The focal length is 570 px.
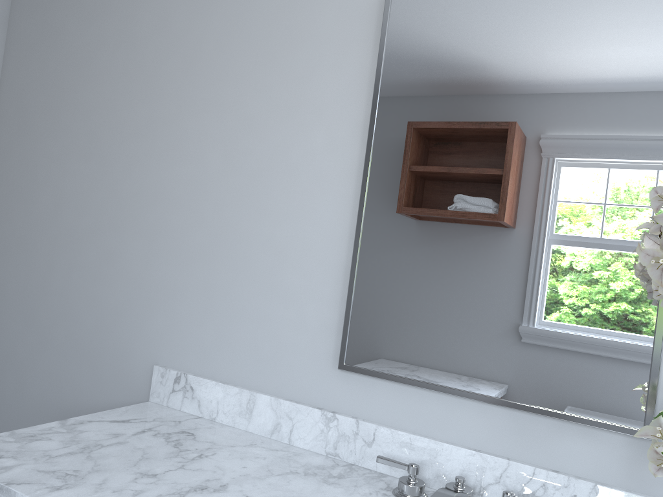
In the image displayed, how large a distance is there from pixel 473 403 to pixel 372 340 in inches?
10.9

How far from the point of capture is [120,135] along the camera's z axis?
1904mm

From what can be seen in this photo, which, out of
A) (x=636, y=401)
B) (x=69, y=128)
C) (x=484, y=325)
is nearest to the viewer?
(x=636, y=401)

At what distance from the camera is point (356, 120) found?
1.51 m

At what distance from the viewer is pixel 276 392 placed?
155cm

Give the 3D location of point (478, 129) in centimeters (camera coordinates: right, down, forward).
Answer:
(34, -28, 133)

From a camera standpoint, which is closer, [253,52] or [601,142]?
[601,142]

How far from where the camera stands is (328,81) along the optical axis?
1555mm

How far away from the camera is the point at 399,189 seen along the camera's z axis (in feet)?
4.62

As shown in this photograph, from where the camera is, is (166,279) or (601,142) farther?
(166,279)

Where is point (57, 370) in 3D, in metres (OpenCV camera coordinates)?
(-0.93, 0.42, 1.95)

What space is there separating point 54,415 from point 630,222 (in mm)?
1836

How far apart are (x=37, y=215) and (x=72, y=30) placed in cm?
68

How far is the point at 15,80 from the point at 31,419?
49.5 inches

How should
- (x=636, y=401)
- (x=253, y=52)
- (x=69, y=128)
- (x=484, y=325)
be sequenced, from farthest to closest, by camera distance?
(x=69, y=128) → (x=253, y=52) → (x=484, y=325) → (x=636, y=401)

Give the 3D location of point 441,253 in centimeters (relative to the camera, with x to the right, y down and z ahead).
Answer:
(26, 1, 135)

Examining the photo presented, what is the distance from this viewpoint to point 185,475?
1214 mm

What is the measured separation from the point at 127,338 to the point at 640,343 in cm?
143

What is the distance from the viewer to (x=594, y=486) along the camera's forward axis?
46.0 inches

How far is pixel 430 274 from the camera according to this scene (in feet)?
4.45

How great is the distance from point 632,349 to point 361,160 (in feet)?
2.49

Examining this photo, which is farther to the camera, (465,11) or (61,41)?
(61,41)

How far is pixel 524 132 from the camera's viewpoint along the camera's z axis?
1.28 meters
